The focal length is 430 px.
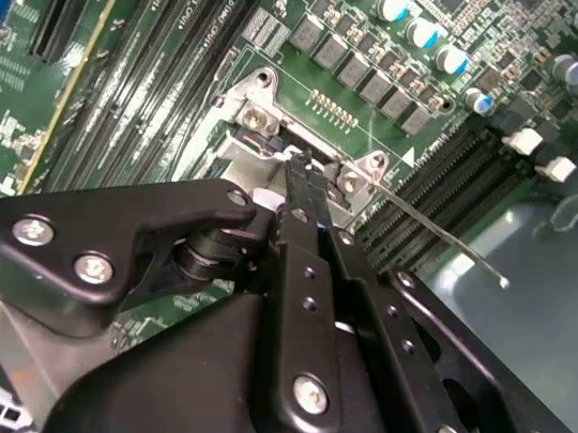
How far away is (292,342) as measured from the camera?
7.3 cm

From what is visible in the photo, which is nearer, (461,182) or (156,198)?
(156,198)

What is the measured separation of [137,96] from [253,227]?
7.2 centimetres

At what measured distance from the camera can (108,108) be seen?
0.15 meters

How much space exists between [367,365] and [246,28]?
11.3 cm

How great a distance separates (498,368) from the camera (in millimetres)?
104

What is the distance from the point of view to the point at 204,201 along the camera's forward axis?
106 mm

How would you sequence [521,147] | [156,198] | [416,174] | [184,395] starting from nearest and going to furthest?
1. [184,395]
2. [156,198]
3. [521,147]
4. [416,174]

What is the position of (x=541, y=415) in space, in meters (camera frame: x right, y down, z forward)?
(0.055, 0.043, 0.095)

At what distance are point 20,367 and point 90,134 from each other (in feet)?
0.37

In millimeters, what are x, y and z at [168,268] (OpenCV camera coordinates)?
(-31, 13, 108)

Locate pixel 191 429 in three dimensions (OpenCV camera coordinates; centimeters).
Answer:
(-1.4, 2.9, 5.8)

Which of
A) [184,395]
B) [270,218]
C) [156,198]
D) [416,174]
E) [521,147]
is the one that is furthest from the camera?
[416,174]

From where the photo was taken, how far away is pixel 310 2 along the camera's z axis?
139 millimetres

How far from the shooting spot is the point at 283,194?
0.16 metres

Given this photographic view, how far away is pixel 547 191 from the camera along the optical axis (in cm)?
17.8

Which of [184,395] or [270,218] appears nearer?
[184,395]

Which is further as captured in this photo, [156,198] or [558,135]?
[558,135]

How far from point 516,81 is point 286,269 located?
0.12 meters

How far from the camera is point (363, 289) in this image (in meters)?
0.10

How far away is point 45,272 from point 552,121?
7.07 inches

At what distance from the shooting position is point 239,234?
0.369 ft
